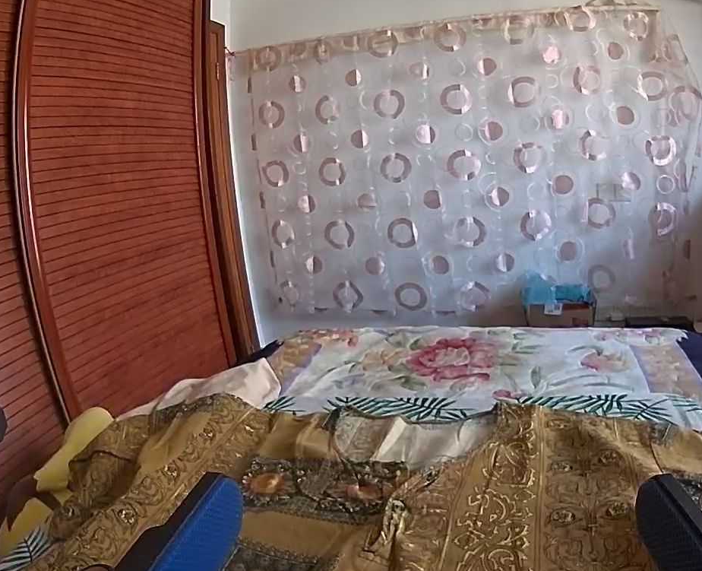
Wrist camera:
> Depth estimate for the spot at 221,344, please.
1486 millimeters
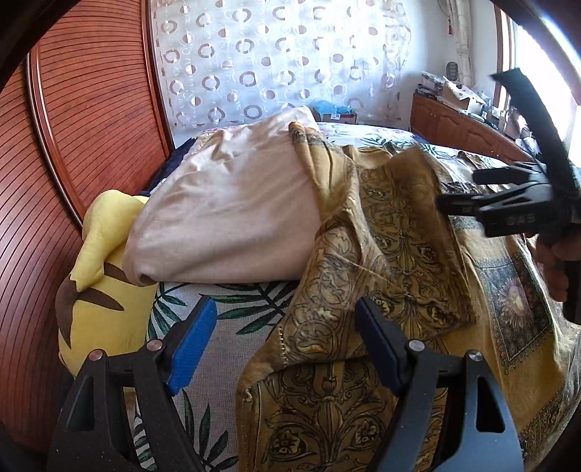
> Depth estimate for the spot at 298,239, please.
140 millimeters
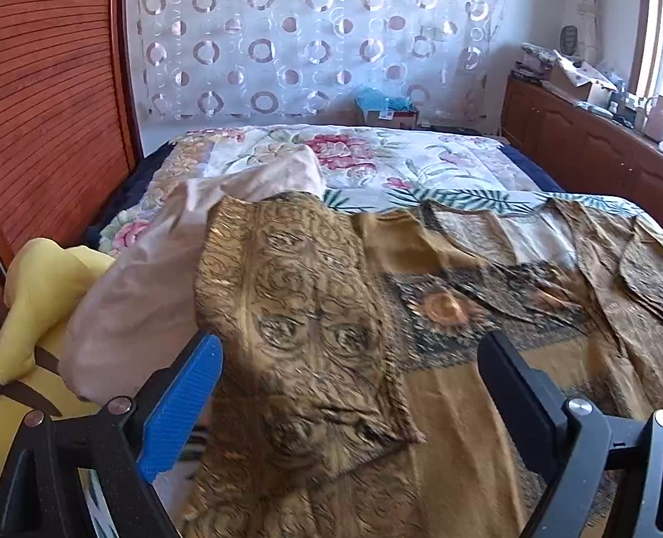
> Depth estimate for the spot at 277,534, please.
126 millimeters
